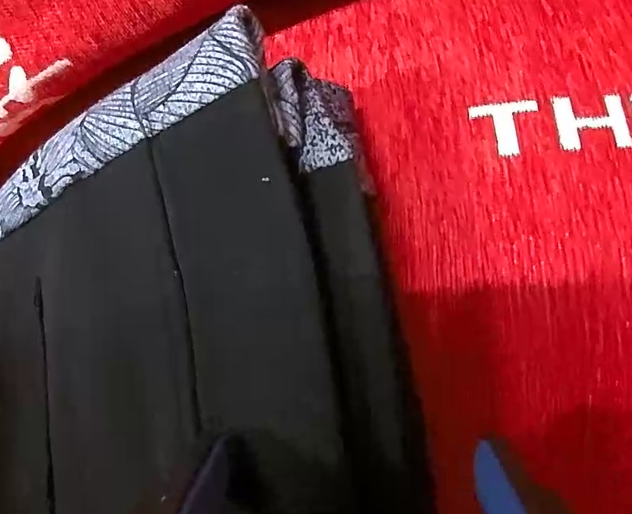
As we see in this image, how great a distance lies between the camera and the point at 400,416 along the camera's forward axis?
0.392ft

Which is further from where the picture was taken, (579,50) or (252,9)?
(252,9)

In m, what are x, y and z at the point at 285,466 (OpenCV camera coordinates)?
(-0.008, 0.052, 0.113)

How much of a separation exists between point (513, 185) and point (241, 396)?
0.122 m

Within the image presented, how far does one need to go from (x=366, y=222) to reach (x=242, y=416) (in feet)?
0.208

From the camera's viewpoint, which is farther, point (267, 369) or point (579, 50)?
point (579, 50)

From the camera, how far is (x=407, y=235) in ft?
0.589

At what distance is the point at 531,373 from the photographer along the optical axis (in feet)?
0.485

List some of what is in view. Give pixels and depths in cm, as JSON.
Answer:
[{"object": "folded pants", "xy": [177, 353], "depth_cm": 13.3}]

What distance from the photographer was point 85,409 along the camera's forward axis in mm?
147

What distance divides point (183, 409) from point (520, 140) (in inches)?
6.02

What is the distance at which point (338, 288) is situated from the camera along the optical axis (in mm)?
133

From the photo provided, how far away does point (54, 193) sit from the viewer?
0.177 metres

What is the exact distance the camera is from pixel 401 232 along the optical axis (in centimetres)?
18.1

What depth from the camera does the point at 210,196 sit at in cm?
14.0

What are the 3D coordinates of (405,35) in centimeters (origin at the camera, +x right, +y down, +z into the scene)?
(4.0, -10.5, 20.8)

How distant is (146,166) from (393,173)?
94 mm

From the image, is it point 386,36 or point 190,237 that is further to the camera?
point 386,36
